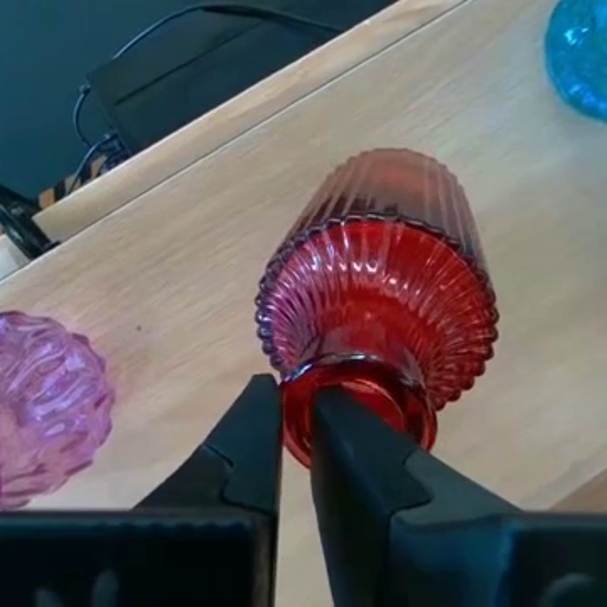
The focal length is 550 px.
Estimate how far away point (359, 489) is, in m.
0.068
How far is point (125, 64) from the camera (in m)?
0.699
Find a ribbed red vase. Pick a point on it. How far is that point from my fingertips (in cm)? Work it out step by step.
Where the fingertips would meet: at (300, 404), depth ≈ 11.0 cm
Ribbed red vase: at (375, 300), depth ≈ 11.3 cm
Ahead = object depth - fingertip depth = 11.3 - 11.0 = 0.3 cm
Right of the fingertips ≈ 1.6 cm
Down from the fingertips ≈ -2.1 cm
Distance = sqrt(ahead^2 + right^2 + down^2) = sqrt(0.3^2 + 1.6^2 + (-2.1)^2) = 2.7 cm
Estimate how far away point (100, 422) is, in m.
0.174
